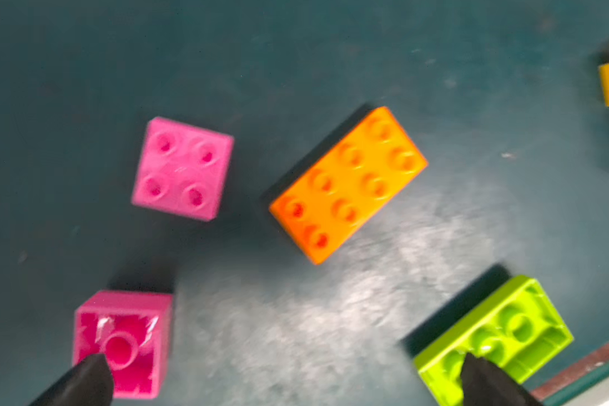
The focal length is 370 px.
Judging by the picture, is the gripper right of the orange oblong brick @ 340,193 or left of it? left
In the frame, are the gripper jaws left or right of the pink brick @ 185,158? right
